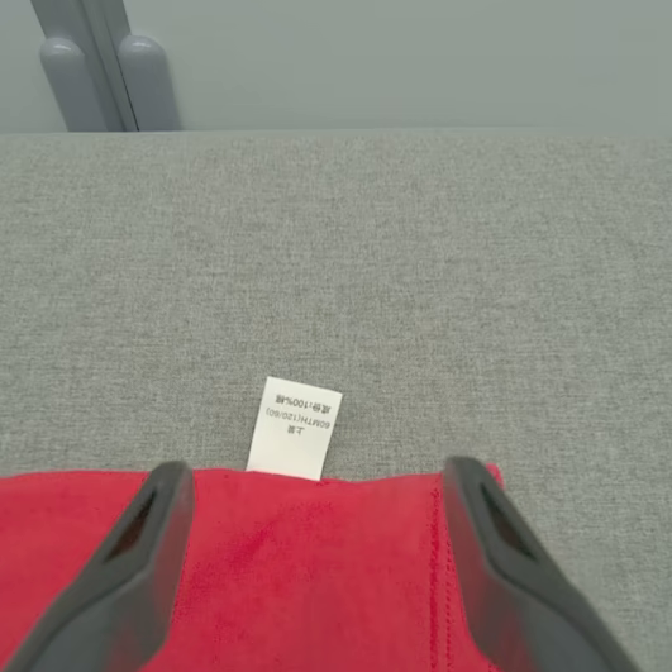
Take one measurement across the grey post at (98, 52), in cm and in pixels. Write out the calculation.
Real span ≈ 9.8 cm
Edge pixels: (43, 65), (152, 40)
Span in the image = √((152 - 43)² + (65 - 40)²) = 112 px
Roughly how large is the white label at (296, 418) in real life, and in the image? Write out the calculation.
Real span ≈ 3.2 cm
Edge pixels: (284, 474), (304, 384)
Span in the image = √((304 - 284)² + (474 - 384)²) = 92 px
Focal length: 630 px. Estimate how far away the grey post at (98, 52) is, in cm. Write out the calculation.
Distance = focal length · real span / span in the image = 630 · 9.8 / 112 = 55.1 cm
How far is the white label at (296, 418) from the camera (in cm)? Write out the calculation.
Distance = focal length · real span / span in the image = 630 · 3.2 / 92 = 21.9 cm
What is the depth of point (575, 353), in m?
0.244
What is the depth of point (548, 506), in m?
0.217
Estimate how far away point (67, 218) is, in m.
0.275
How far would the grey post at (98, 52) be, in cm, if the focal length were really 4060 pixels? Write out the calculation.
Distance = focal length · real span / span in the image = 4060 · 9.8 / 112 = 355.2 cm
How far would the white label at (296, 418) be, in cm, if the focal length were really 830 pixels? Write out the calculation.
Distance = focal length · real span / span in the image = 830 · 3.2 / 92 = 28.9 cm
